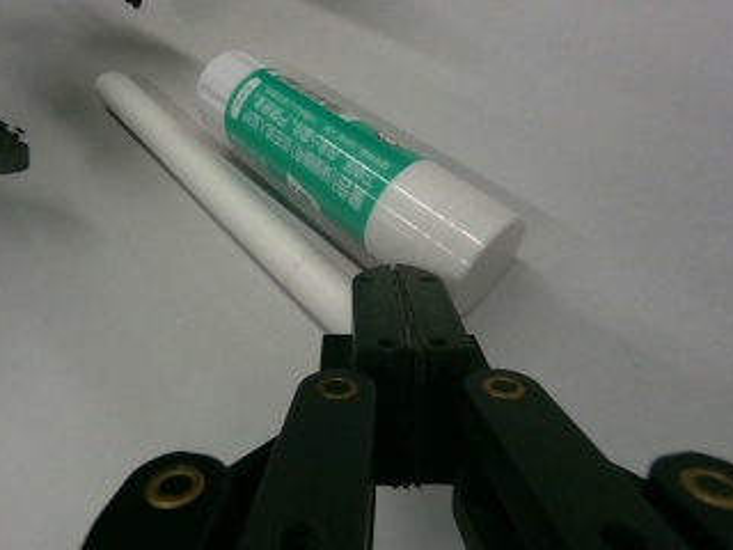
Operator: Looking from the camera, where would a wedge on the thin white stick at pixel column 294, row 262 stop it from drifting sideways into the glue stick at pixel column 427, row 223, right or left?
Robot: right
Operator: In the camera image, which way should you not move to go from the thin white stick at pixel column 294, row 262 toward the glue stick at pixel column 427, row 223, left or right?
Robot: left
